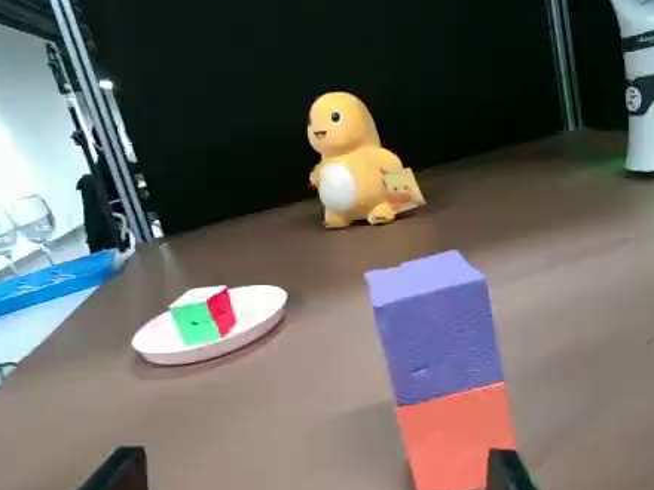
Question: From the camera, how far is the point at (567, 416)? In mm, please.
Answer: 360

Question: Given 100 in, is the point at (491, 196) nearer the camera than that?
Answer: yes

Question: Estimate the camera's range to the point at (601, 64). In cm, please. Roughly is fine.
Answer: 135

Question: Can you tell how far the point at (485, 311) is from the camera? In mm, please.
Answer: 292

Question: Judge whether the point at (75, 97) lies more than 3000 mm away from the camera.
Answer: no

